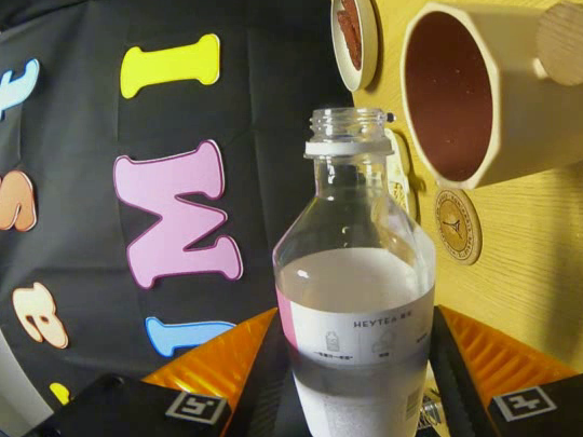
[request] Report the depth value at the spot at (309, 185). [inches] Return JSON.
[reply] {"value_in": 30.1}
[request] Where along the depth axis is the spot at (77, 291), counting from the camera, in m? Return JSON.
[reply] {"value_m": 0.810}
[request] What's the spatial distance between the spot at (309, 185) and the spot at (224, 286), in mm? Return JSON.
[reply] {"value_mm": 323}
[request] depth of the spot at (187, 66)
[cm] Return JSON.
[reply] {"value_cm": 78.8}
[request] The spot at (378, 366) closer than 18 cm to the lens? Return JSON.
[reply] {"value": true}
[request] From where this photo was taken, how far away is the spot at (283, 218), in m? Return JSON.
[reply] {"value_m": 0.767}
